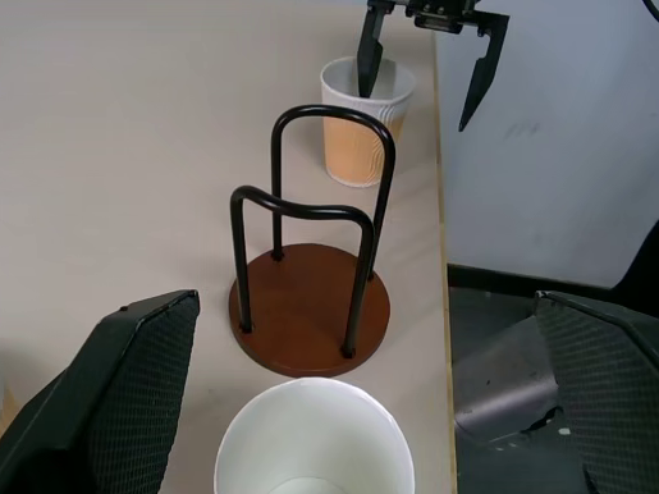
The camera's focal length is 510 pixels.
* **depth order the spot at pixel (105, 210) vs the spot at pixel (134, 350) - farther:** the spot at pixel (105, 210)
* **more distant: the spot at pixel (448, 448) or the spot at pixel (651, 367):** the spot at pixel (448, 448)
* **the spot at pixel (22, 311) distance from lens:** 12.5 in
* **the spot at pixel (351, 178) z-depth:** 16.7 in
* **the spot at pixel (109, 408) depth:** 2.5 in
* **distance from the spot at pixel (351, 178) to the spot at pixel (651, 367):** 14.2 in
